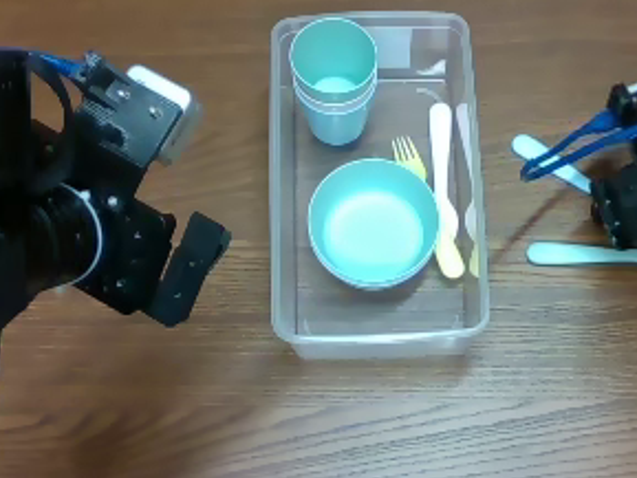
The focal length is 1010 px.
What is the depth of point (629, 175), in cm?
86.3
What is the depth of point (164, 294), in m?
0.587
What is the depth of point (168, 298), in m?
0.586
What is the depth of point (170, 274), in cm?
58.3
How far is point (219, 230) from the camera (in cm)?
57.5
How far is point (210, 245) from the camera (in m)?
0.578
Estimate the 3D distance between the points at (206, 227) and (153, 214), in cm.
3.4
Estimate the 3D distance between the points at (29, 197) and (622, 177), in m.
0.513
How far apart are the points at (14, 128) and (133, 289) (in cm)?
12.6
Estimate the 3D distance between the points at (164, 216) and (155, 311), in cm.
6.6
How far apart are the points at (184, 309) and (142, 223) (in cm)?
5.8
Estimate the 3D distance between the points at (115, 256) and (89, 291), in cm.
2.9
